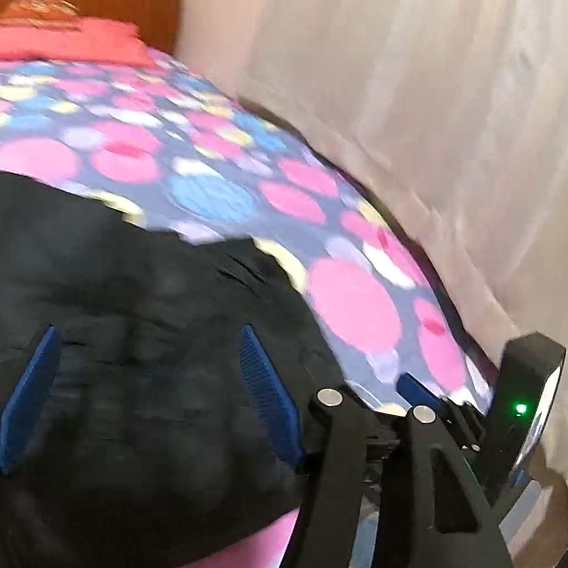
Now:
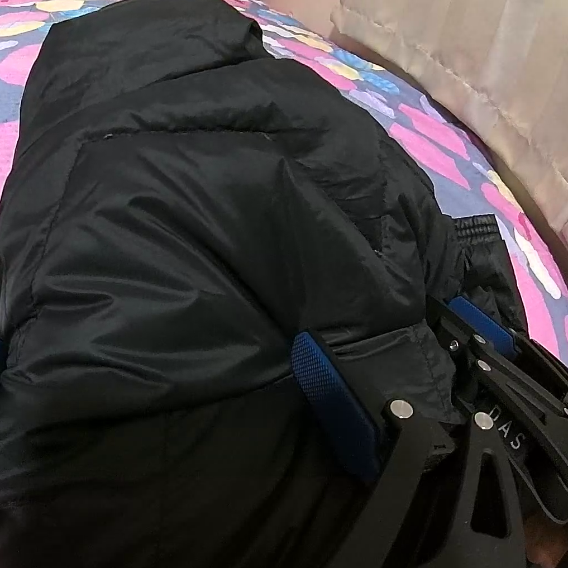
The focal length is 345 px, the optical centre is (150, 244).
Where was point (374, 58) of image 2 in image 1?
[269, 117]
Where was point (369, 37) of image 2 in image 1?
[266, 100]
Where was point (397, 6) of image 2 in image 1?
[289, 72]
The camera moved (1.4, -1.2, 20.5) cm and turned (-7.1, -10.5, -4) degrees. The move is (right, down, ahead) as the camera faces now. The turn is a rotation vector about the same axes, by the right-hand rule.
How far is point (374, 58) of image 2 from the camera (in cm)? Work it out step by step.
In image 1: (269, 117)
Lens distortion: too large to triangulate
Depth ~ 61.7 cm
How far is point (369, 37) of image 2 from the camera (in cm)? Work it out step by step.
In image 1: (266, 100)
Lens distortion: too large to triangulate
Depth ~ 59.9 cm
